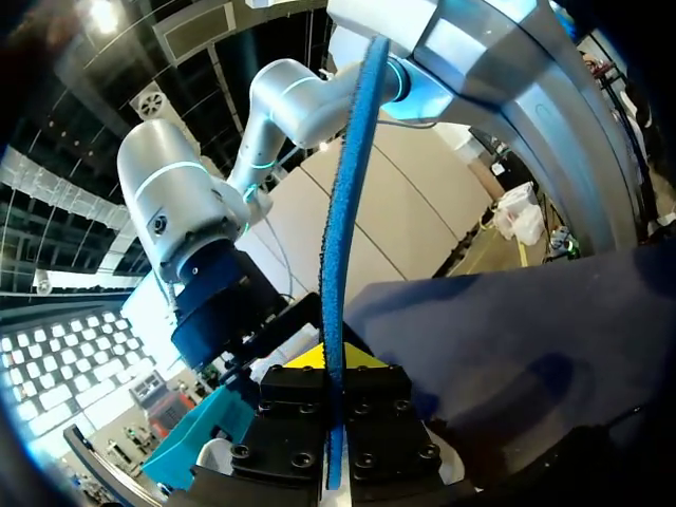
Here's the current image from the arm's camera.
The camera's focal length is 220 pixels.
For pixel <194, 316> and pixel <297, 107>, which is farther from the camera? pixel <297, 107>
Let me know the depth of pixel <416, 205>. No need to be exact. approx. 229 centimetres
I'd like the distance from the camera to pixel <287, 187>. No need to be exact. approx. 217 centimetres
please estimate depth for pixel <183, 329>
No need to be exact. approx. 10 centimetres
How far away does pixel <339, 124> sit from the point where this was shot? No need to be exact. approx. 34 centimetres
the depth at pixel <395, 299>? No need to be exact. approx. 59 centimetres
